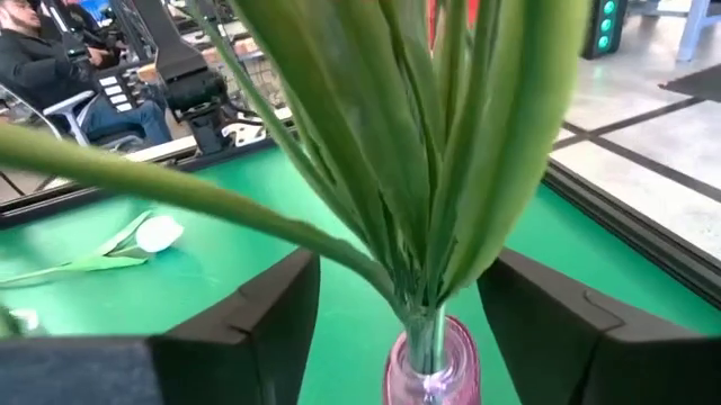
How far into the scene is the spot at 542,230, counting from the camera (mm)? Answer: Approx. 326 mm
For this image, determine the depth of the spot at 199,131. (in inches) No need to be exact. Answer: Approx. 22 in
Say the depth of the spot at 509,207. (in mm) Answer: Approx. 74 mm
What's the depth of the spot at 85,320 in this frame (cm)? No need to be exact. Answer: Approx. 36 cm
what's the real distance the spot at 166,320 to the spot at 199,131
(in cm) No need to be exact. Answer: Approx. 33 cm
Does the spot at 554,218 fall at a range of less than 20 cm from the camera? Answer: No
